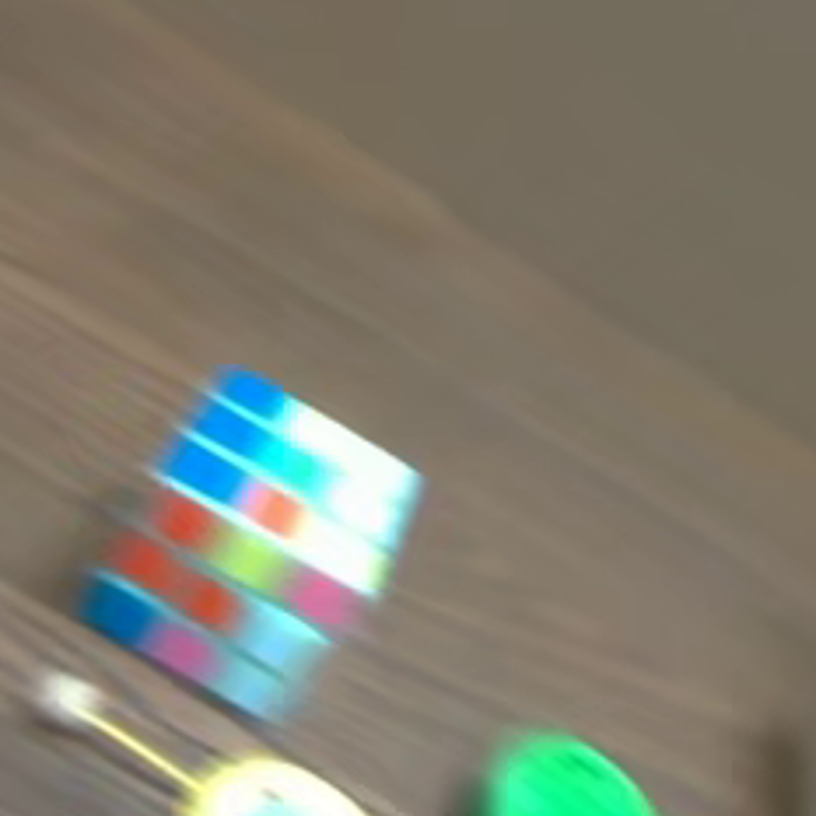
- Planning a pinch grasp: is the coloured puzzle cube narrower than the 0.03 m finger gap?
a) No
b) Yes
- a) No
- Can you tell how far the coloured puzzle cube is from the camera?
a) 0.15 m
b) 0.27 m
- b) 0.27 m
